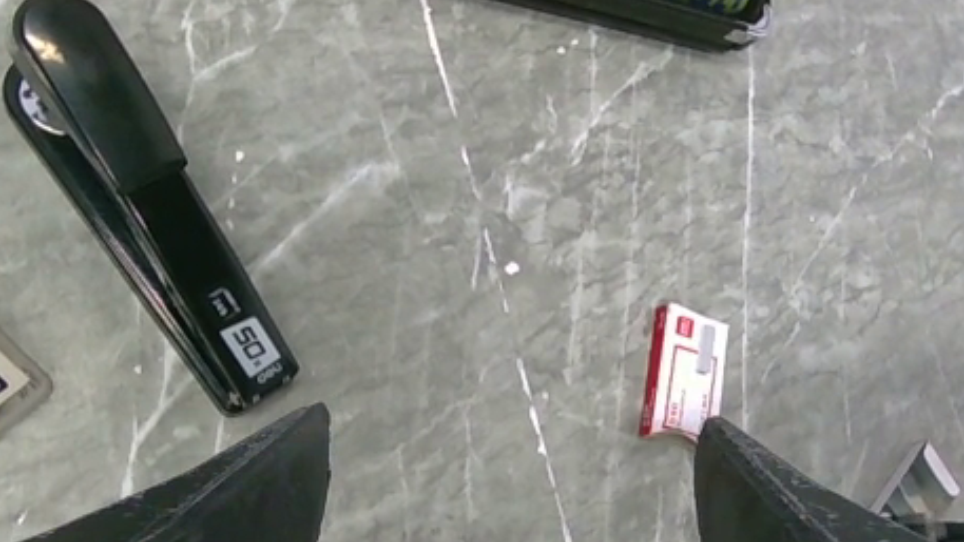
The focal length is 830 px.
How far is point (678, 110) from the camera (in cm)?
45.1
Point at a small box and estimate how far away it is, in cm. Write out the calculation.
Position in the image: (684, 386)
Edge pixels: (677, 434), (694, 313)
Span in the image = √((694 - 677)² + (434 - 313)²) = 122 px
True span ≈ 6.2 cm
Distance = focal length × true span / span in the image = 830 × 6.2 / 122 = 42.2 cm
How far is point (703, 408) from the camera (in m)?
0.410
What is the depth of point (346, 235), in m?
0.352
